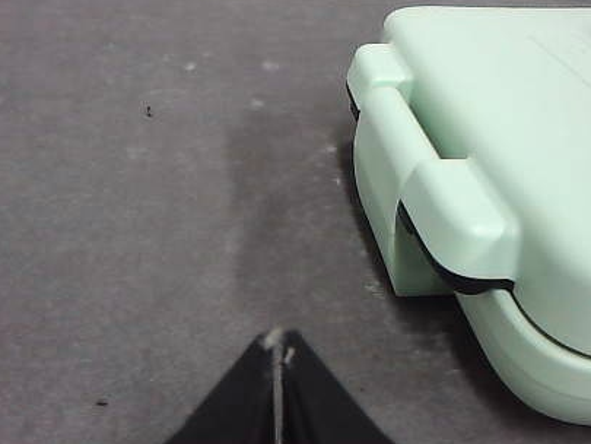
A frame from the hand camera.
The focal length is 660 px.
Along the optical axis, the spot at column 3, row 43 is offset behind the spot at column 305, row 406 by 45.5cm.
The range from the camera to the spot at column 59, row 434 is 24.5cm.
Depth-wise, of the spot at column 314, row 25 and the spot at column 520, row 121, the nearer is the spot at column 520, row 121.
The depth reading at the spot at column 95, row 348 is 27.8cm.
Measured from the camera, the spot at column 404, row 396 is 26.8cm away.
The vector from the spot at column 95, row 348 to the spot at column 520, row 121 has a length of 19.8cm.
